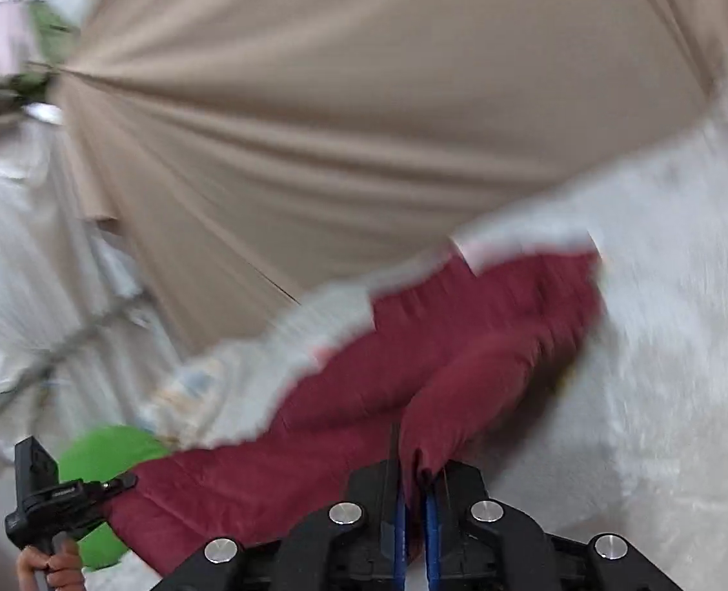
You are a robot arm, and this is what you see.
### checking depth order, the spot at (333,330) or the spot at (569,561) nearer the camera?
The spot at (569,561) is nearer the lens.

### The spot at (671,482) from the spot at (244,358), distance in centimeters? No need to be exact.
Just about 103 cm.

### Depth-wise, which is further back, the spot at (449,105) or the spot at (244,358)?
That's the spot at (244,358).

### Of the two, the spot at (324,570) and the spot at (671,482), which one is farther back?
The spot at (671,482) is deeper.

